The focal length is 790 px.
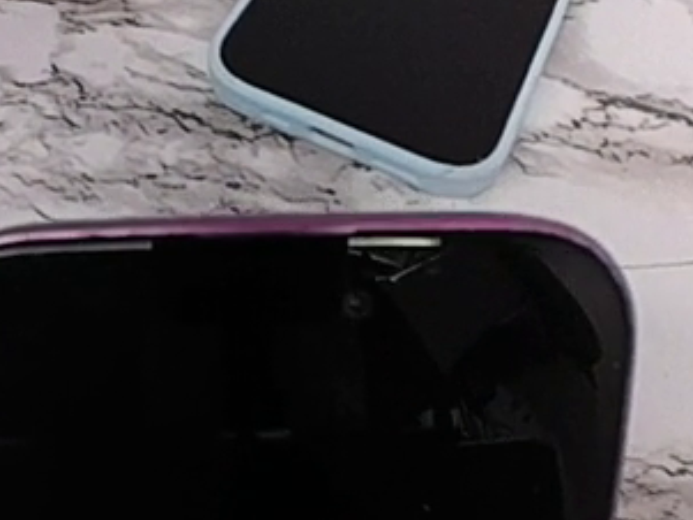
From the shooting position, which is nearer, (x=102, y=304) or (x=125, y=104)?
(x=102, y=304)

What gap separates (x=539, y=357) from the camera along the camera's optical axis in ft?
0.246

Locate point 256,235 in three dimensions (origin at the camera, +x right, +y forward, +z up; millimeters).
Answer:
(-8, 71, 2)

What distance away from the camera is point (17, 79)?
0.630 ft

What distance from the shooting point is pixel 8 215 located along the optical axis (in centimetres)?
17.3

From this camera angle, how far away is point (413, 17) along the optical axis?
194 mm

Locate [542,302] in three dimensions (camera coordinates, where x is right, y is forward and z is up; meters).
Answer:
(0.019, 0.074, -0.004)

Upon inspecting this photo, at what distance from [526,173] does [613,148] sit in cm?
2.7

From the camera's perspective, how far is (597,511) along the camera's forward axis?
0.258 ft

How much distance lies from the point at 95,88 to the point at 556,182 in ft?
0.381

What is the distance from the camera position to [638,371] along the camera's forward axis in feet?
0.550

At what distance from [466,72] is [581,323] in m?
0.123

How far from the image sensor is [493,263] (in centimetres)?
7.3

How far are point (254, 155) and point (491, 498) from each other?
124 mm

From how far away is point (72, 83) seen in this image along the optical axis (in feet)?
0.630

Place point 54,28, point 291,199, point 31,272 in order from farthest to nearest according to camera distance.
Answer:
1. point 54,28
2. point 291,199
3. point 31,272

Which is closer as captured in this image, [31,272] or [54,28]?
[31,272]

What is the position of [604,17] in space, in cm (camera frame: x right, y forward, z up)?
(7.6, 21.9, 7.2)

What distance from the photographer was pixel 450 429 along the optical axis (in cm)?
7.5

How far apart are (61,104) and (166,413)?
140mm

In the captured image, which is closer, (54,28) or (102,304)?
(102,304)

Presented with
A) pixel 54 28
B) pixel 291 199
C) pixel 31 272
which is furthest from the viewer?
pixel 54 28

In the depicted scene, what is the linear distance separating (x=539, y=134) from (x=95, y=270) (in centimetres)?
14.8
